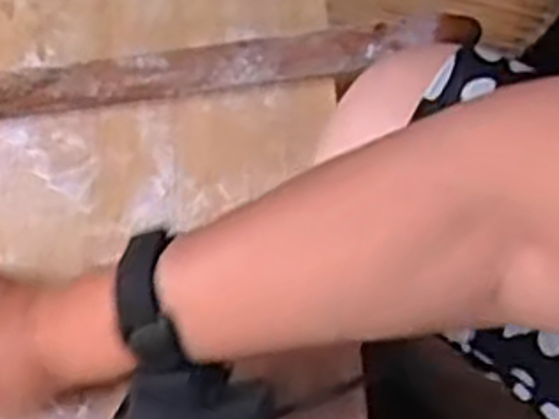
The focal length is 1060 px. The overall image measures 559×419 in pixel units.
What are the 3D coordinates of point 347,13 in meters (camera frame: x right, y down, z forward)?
(0.056, -0.165, 0.914)

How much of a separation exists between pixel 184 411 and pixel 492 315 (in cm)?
13.9

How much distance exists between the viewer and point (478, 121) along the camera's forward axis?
0.362 meters

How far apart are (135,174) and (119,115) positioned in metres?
0.042

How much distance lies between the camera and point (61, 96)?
593mm

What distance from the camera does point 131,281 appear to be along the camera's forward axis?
1.440ft

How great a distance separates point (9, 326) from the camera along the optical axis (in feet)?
1.547

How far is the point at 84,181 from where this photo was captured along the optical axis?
1.900 feet

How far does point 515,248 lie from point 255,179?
244 millimetres

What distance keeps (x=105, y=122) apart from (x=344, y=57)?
0.140 m

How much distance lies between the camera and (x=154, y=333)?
0.435 m

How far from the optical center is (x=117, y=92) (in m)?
0.598

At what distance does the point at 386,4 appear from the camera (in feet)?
2.975

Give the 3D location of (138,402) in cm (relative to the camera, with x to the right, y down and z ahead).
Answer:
(-6.0, 8.2, 44.7)

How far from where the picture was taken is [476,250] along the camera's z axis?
36.7cm

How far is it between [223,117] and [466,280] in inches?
10.36

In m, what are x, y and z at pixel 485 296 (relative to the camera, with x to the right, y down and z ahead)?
(0.070, 0.030, 0.378)
